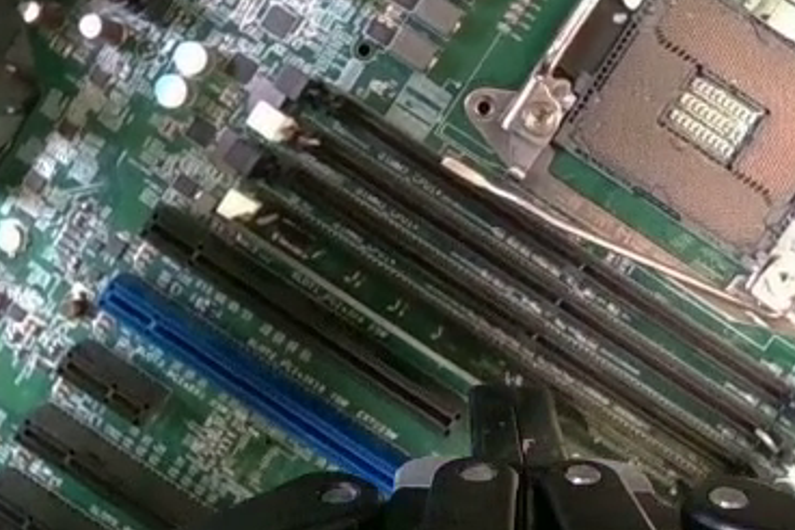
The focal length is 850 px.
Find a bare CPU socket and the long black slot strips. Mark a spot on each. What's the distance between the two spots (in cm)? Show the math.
Bare CPU socket: pixel (726, 109), depth ~ 20.4 cm
Long black slot strips: pixel (577, 314), depth ~ 20.5 cm
Gap in the image plane ~ 6.1 cm
Depth gap = 20.5 - 20.4 = 0.1 cm
Total distance = sqrt(gap in the image plane**2 + depth gap**2) = sqrt(6.1**2 + 0.1**2) = 6.1 cm
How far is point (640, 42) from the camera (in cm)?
20.2
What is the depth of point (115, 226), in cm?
21.5
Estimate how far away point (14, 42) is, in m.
0.212
